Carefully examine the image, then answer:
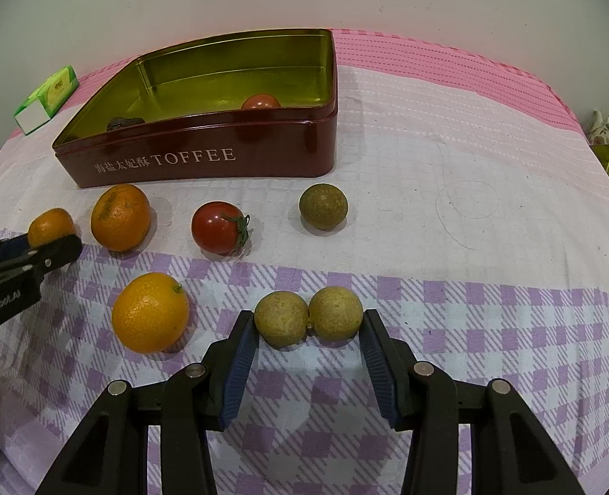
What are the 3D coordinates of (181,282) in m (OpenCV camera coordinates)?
(-0.067, 0.019, 0.137)

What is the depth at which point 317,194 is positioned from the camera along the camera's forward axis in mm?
137

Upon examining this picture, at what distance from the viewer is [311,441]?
0.098 metres

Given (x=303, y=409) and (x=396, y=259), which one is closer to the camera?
(x=303, y=409)

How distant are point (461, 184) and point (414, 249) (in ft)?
0.234

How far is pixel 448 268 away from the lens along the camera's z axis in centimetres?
13.7

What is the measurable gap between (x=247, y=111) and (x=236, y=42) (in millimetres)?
182

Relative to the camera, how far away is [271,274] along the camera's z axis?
0.138 metres

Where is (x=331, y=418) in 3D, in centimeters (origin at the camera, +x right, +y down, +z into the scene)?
(1.2, 7.6, 10.3)

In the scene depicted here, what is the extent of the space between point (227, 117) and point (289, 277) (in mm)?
92

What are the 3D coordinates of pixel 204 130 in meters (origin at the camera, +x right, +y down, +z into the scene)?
(-0.057, -0.067, 0.139)

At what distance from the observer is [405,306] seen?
0.418ft

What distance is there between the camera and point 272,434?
9.9 cm

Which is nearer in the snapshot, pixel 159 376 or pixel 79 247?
pixel 159 376

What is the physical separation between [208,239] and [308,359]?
75 mm

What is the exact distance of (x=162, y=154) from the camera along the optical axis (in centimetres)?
15.4

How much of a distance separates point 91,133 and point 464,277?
0.332 meters

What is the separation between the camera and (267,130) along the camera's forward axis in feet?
0.459

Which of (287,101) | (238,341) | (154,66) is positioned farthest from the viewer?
(154,66)

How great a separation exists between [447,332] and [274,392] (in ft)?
0.291

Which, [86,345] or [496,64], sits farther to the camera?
[496,64]

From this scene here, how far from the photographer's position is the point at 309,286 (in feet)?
0.441

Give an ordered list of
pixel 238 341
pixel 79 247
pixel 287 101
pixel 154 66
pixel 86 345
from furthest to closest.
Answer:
1. pixel 154 66
2. pixel 287 101
3. pixel 79 247
4. pixel 86 345
5. pixel 238 341
